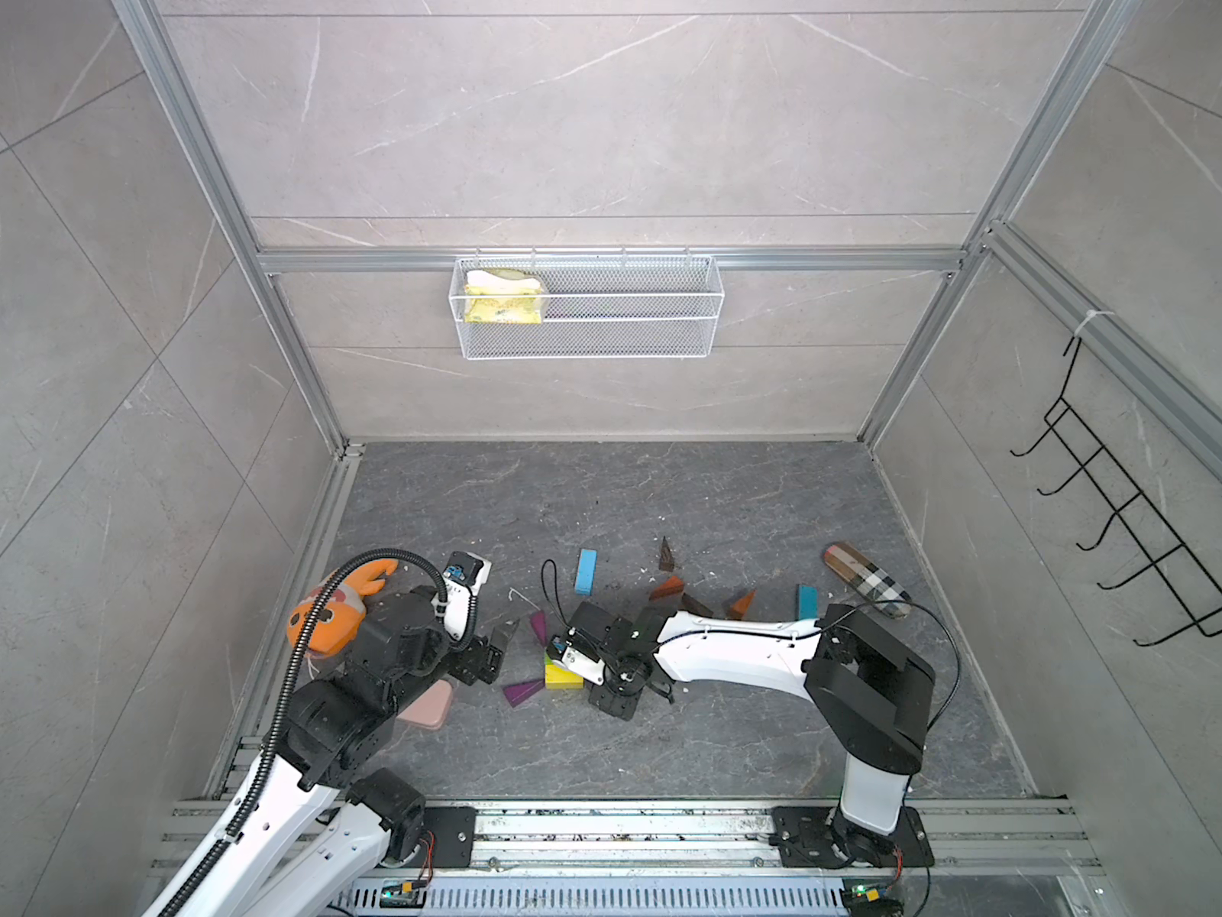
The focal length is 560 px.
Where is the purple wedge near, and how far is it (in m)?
(517, 693), 0.858 m
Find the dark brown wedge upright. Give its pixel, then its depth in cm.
(667, 562), 100.4 cm
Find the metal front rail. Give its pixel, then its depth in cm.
(968, 837), 76.2 cm
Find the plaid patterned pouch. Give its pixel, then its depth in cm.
(874, 586), 96.6 cm
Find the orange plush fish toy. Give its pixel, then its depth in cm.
(346, 608), 88.4 cm
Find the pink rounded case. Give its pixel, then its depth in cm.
(431, 711), 83.9 cm
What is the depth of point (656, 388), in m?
1.174
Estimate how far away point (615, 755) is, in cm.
82.0
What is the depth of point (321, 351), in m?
1.095
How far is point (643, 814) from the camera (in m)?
0.779
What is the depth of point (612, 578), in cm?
101.2
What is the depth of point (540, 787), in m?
0.795
